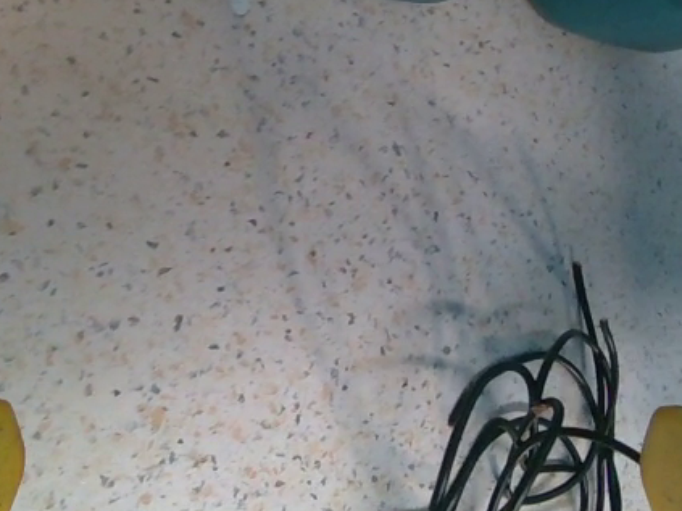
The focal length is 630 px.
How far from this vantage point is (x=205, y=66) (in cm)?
17.2

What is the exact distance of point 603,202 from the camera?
0.299 metres

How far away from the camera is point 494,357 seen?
0.246 metres

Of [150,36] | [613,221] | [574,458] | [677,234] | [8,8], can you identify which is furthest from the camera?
[677,234]

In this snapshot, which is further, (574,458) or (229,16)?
(574,458)

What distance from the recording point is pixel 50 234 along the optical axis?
0.482 feet

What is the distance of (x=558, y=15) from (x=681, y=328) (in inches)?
7.30

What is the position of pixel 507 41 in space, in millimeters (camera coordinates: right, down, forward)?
(69, -89, 257)

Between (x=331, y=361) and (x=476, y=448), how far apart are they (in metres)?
0.071

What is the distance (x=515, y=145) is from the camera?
258mm

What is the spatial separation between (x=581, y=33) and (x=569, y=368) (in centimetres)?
14.6

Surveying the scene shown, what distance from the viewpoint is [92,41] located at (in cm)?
15.3

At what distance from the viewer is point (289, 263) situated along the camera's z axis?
0.620ft

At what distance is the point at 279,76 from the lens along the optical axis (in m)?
0.187

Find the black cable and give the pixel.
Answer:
(531, 453)

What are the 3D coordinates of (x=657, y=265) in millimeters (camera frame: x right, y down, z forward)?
(163, 5, 328)

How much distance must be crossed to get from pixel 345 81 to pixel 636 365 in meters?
0.209
